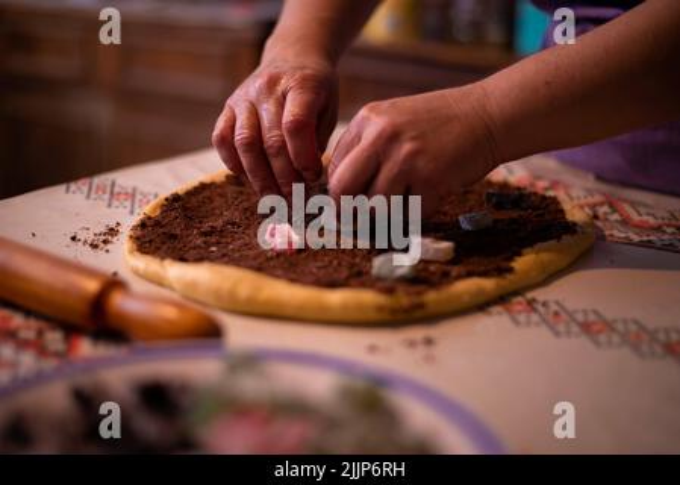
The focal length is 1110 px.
Need depth of the flatbread near column 347, row 299 from the camera. [mm] Just the number.
Answer: 835
Need to know how long the flatbread near column 347, row 299 is before moving on. [mm] Just the number.
Answer: 350
